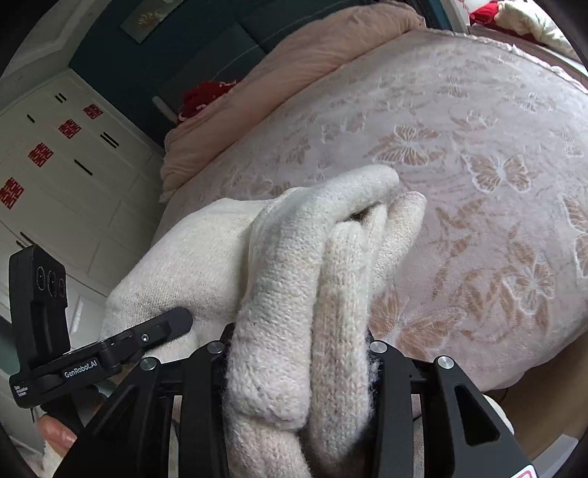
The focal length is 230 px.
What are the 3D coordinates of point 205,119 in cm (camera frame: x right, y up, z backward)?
(-44.6, 60.7, -99.0)

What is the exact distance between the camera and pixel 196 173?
3.341 ft

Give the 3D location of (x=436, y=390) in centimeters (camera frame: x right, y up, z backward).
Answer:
(5.0, -5.2, -5.5)

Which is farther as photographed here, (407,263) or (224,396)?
(407,263)

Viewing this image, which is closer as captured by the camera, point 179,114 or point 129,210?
point 179,114

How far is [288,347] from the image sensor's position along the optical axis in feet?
0.231

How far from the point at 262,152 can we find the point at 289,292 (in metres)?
0.667

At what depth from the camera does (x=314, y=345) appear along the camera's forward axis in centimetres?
7.5

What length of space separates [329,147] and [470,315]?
16.63 inches

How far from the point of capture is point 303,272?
0.082 m

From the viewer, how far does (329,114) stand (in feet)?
1.882

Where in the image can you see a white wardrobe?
[61,175]

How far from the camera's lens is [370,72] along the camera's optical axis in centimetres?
61.6

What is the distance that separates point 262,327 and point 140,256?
170.6 cm

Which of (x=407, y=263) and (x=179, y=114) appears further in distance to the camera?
(x=179, y=114)

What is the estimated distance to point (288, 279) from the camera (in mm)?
81

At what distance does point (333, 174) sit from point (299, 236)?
13.92 inches

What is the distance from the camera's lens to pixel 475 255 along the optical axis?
0.635ft
